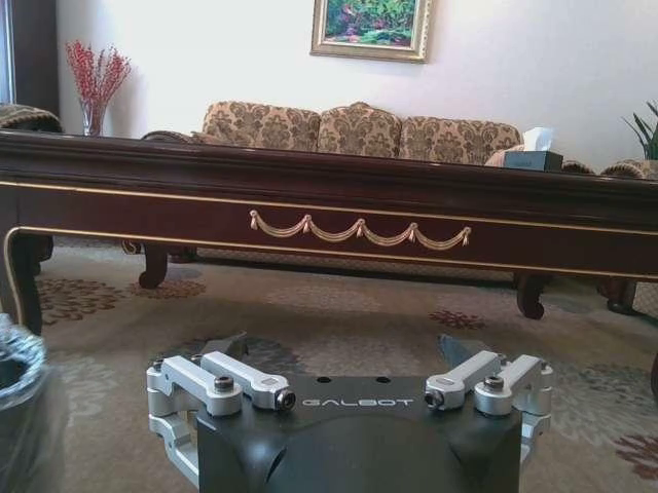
> The spot at x=344, y=133 or the spot at x=614, y=336, farther from camera?
The spot at x=344, y=133.
> Looking at this photo, would you say the spot at x=16, y=163 is nearer to the camera than the spot at x=368, y=117? Return a boolean.
True
> Does the gap between the lens and the spot at x=519, y=19 exceed 1 m? Return a boolean.
True
> How far is the spot at x=120, y=41 from me, looking through this camera?
2.77 m.
